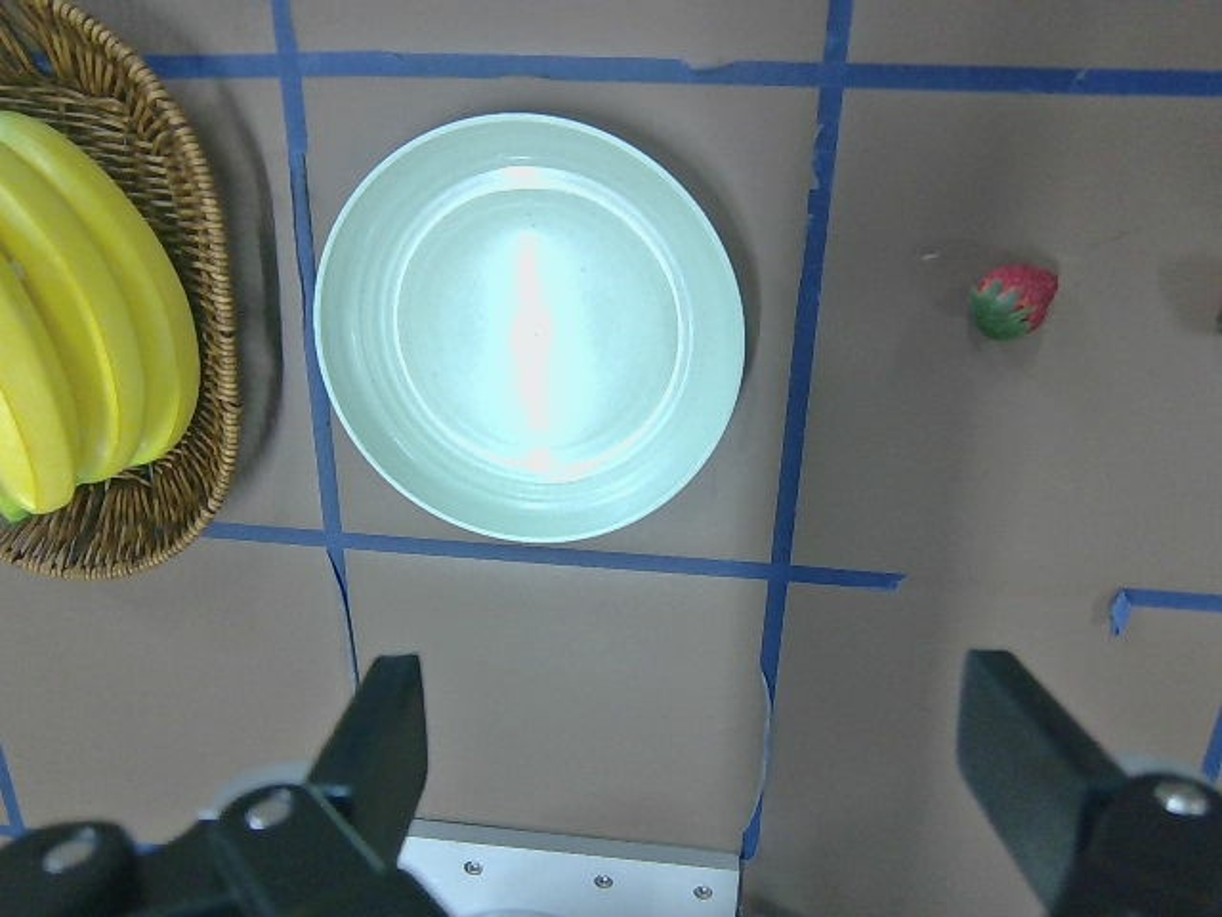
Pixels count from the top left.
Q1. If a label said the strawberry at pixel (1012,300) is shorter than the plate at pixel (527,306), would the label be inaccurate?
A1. No

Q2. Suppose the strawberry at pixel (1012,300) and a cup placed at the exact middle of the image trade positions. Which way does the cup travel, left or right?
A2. Right

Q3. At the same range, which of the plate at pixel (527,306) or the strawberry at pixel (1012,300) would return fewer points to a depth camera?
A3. The strawberry

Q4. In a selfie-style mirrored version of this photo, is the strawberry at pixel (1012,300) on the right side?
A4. No

